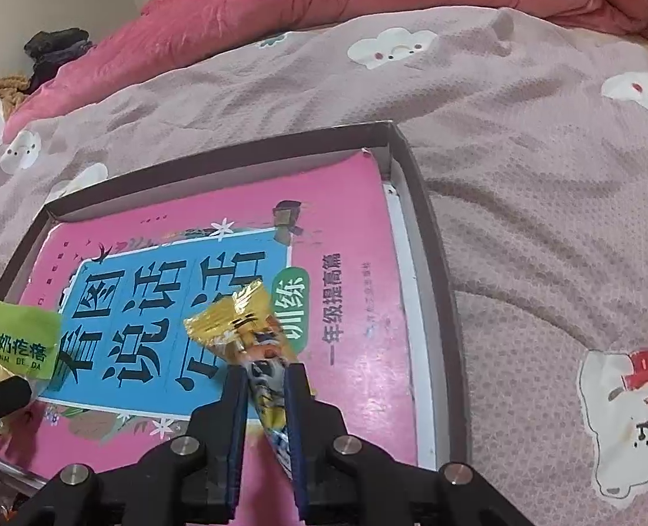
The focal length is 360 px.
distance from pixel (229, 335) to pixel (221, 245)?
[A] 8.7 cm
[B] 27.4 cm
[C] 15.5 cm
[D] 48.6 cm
[A] 8.7 cm
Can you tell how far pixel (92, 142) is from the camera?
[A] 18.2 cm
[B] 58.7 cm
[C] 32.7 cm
[C] 32.7 cm
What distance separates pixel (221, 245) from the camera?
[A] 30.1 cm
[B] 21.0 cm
[B] 21.0 cm
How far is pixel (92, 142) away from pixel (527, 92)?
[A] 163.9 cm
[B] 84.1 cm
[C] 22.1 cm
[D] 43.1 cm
[D] 43.1 cm
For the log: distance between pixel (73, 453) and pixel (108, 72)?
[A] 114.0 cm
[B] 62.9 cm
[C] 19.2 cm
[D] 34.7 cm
[B] 62.9 cm
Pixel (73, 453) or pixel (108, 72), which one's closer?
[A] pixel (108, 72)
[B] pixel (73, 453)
[B] pixel (73, 453)
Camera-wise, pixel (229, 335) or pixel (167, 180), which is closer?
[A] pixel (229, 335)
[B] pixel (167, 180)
[A] pixel (229, 335)
